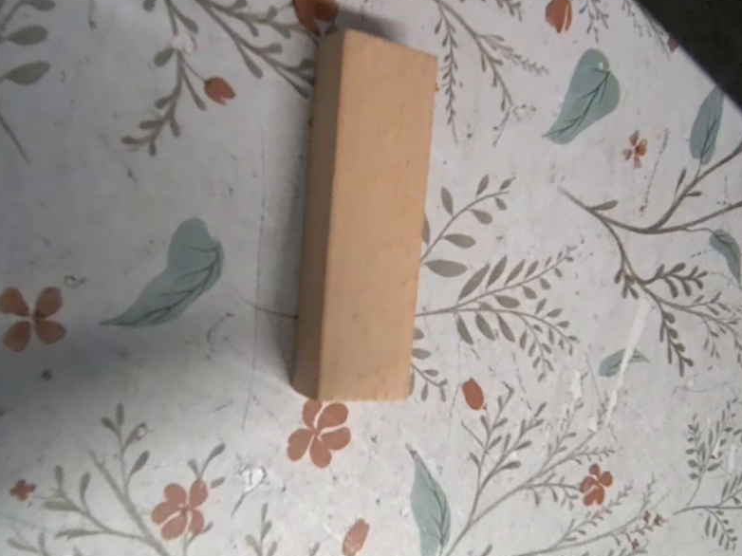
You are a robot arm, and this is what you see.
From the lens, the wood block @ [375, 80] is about 14 cm away.
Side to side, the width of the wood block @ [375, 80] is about 3 cm.
